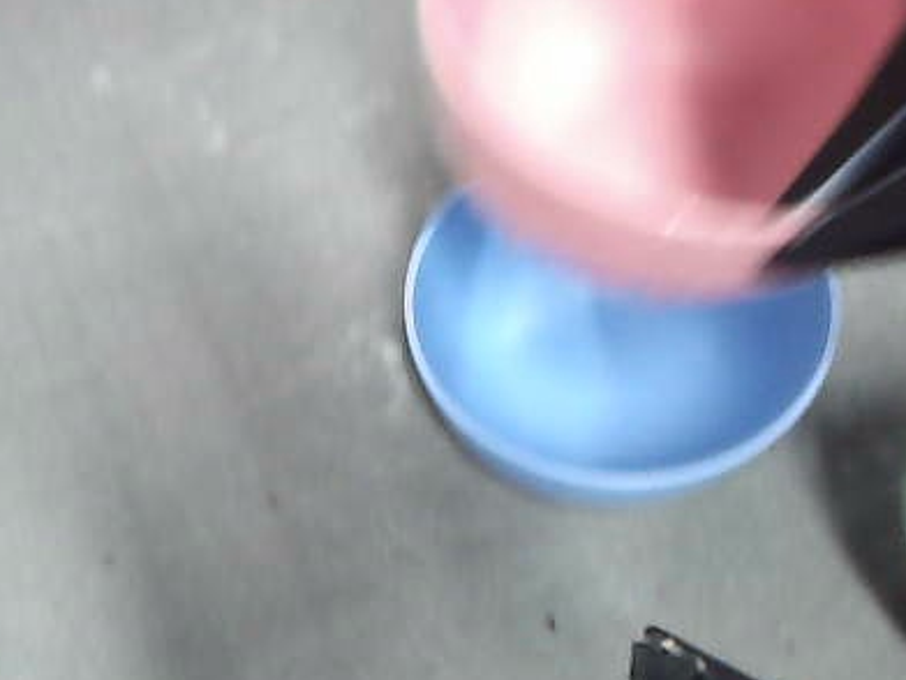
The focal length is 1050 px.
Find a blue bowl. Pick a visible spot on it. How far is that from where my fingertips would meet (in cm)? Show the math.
Where the fingertips would meet: at (312, 667), depth ≈ 13.3 cm
Blue bowl: at (597, 394), depth ≈ 43.4 cm
Ahead = object depth − fingertip depth = 43.4 − 13.3 = 30.1 cm
Right of the fingertips ≈ 11.7 cm
Down from the fingertips ≈ -5.2 cm
Distance = √(ahead² + right² + down²) = √(30.1² + 11.7² + (-5.2)²) = 32.7 cm
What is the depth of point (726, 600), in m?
0.399
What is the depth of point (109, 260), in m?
0.517
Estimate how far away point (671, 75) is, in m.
0.295
